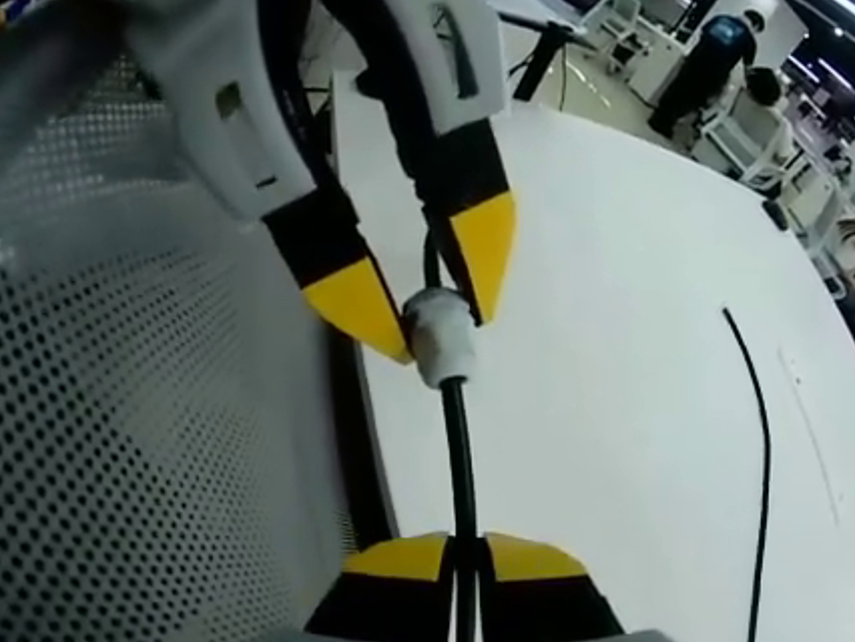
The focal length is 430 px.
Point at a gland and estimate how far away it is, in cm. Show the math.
Position in the image: (436, 336)
Endpoints: (409, 345), (473, 328)
Apparent size = √((473 - 409)² + (345 - 328)²) = 66 px
Actual size ≈ 1.9 cm
Depth = focal length × actual size / apparent size = 430 × 1.9 / 66 = 12.4 cm
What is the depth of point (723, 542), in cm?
30.3
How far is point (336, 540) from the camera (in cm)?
21.0
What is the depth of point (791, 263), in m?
0.753
